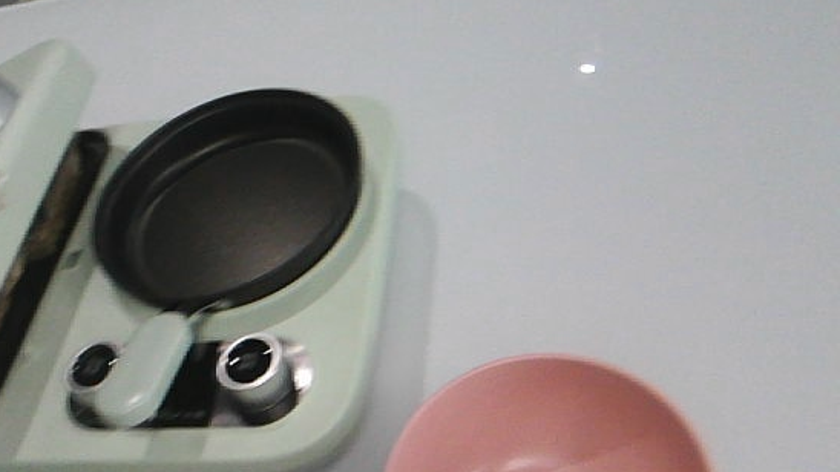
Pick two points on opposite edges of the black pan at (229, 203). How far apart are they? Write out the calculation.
True span ~ 16.3 cm
Opposite edges: (102, 265), (356, 139)
Apparent span = sqrt((356 - 102)**2 + (265 - 139)**2) = 284 px
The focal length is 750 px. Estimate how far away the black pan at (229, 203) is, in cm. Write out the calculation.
Depth = focal length * true span / apparent span = 750 * 16.3 / 284 = 43.0 cm
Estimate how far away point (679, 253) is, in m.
0.430
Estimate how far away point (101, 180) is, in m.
0.506
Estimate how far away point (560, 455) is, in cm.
36.0
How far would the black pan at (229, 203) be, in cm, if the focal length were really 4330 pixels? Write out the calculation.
Depth = focal length * true span / apparent span = 4330 * 16.3 / 284 = 248.5 cm
